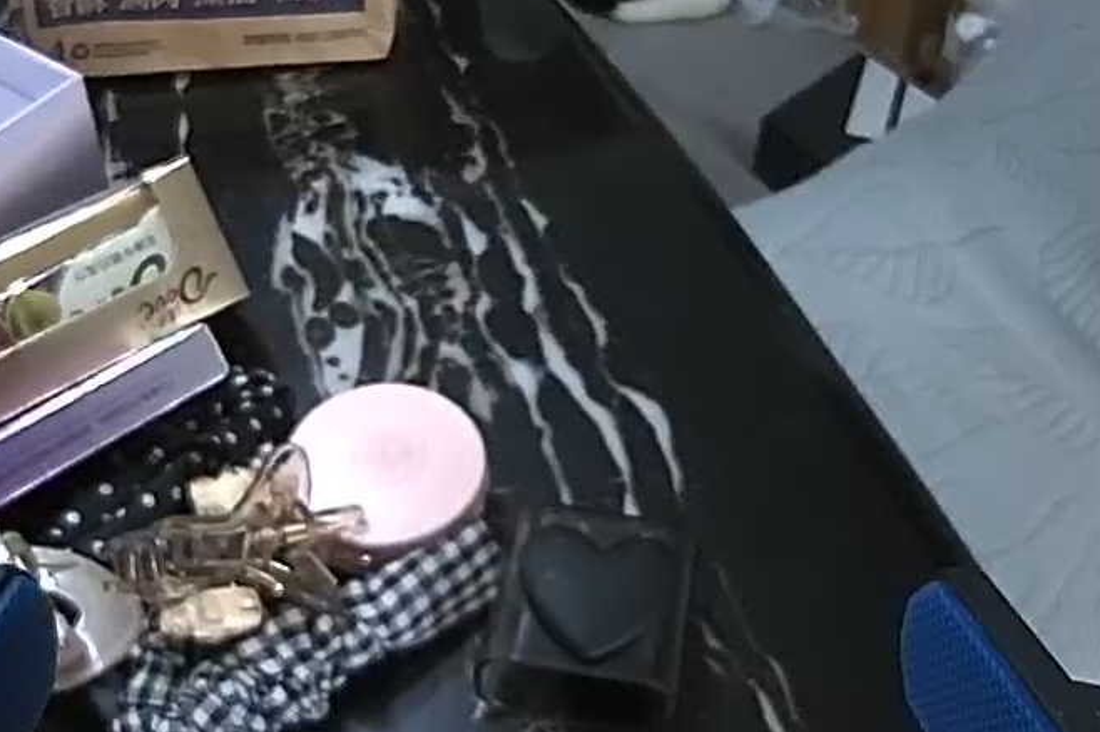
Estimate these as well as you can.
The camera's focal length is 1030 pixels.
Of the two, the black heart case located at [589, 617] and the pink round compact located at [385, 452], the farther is the pink round compact.
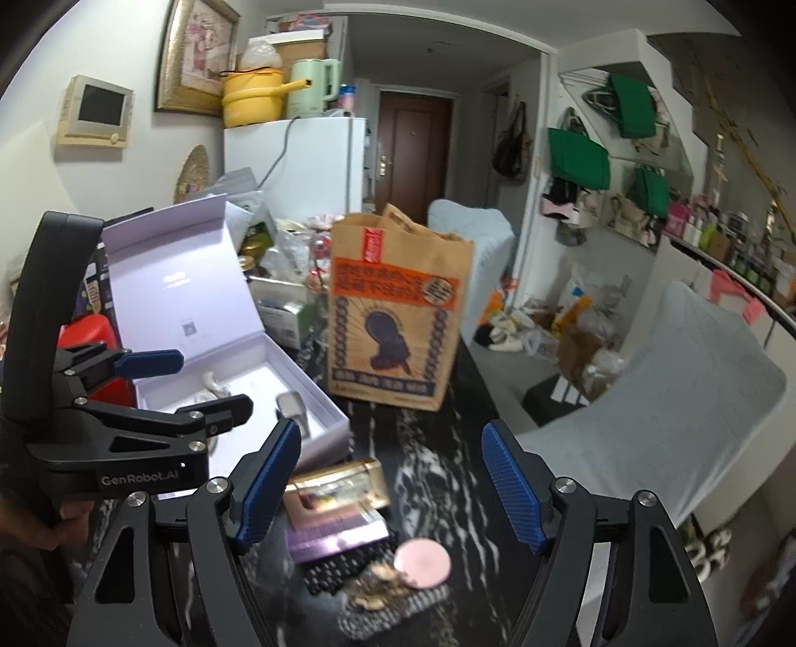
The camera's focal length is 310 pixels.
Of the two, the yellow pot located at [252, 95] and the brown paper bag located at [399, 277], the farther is the yellow pot.
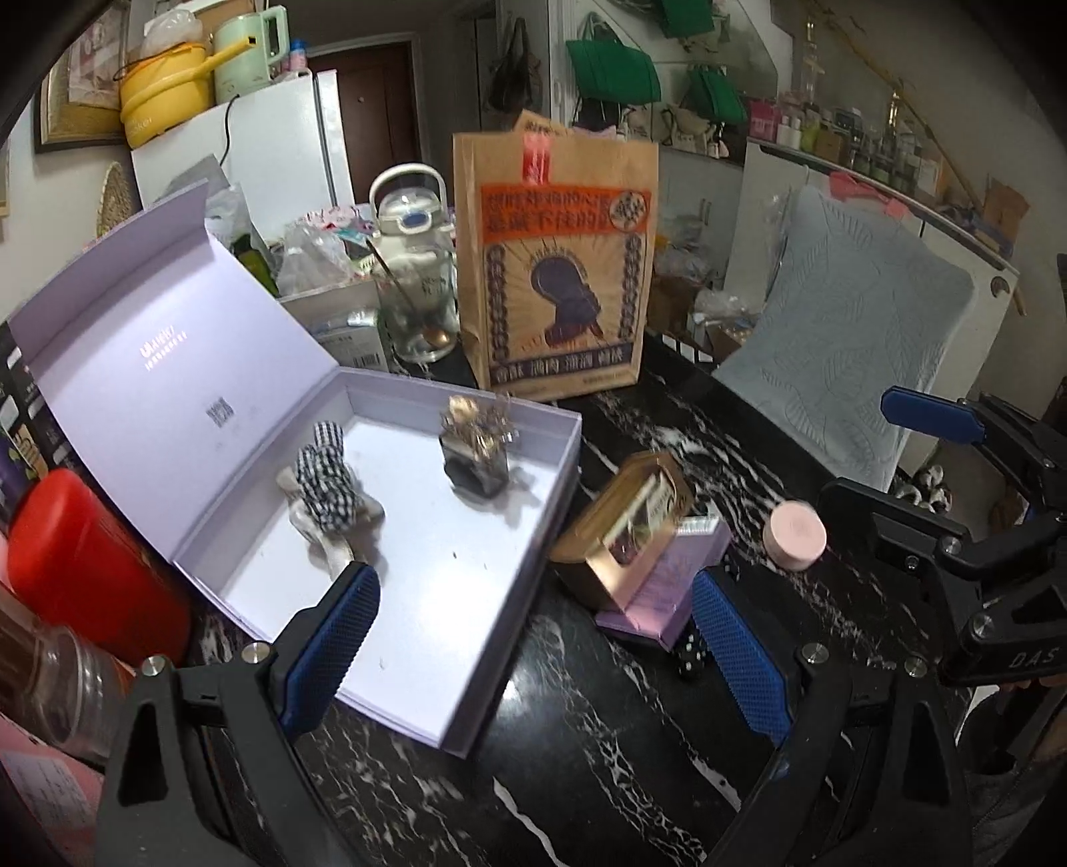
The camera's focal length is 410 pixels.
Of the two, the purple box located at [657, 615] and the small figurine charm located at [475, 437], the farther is the small figurine charm.
